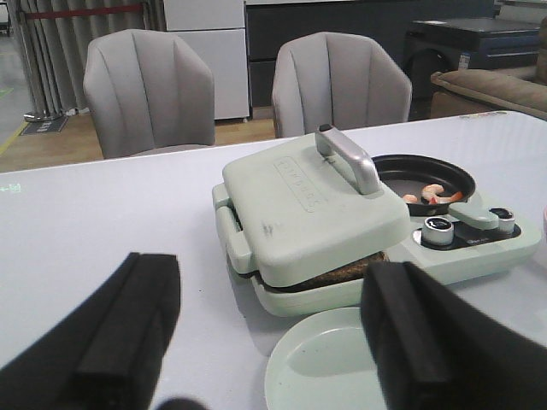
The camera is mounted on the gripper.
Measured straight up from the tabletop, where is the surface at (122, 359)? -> about 28.1 centimetres
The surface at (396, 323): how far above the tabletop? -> about 27.5 centimetres
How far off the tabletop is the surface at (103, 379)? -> about 28.1 centimetres
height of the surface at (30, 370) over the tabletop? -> about 28.4 centimetres
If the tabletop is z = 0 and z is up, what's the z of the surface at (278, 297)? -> about 5.6 centimetres
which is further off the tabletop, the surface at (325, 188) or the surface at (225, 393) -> the surface at (325, 188)
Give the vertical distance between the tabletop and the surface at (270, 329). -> about 0.0 centimetres
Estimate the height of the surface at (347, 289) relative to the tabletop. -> about 5.0 centimetres
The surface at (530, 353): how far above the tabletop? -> about 28.4 centimetres
